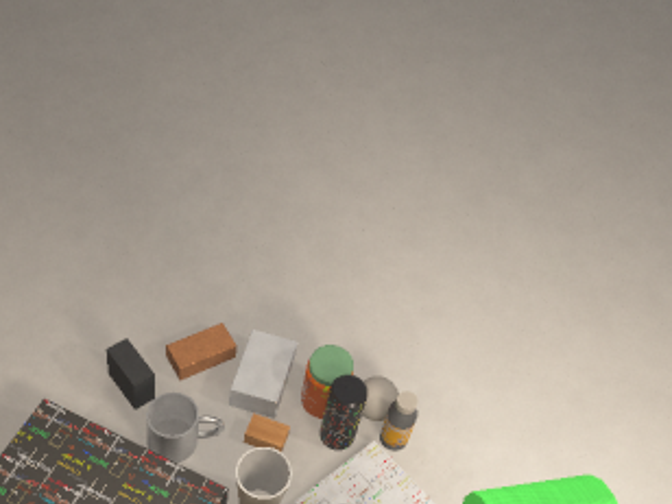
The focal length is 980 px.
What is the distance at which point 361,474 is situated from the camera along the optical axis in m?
1.408

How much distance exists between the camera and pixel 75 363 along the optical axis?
1484mm

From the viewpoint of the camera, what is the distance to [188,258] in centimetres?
163.4

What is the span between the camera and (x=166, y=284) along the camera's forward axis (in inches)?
62.80

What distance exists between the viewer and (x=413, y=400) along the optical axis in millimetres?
1388

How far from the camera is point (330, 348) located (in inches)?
56.28
